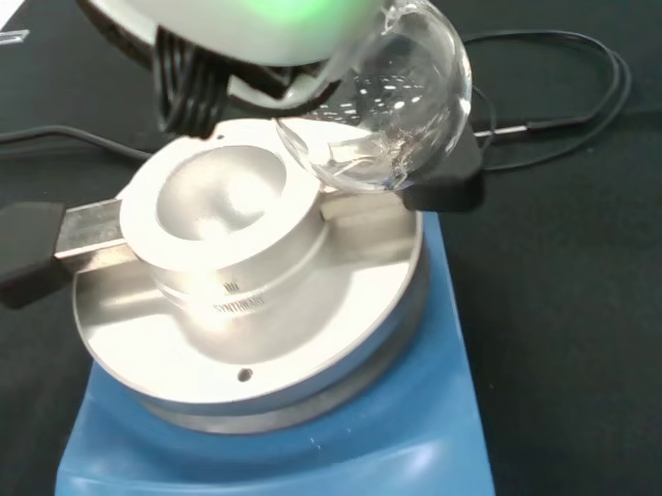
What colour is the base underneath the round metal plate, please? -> Blue
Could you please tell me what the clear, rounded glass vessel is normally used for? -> Holding liquids or chemicals
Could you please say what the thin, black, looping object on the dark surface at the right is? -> It is a black cable.
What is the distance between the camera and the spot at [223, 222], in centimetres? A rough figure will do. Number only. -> 25
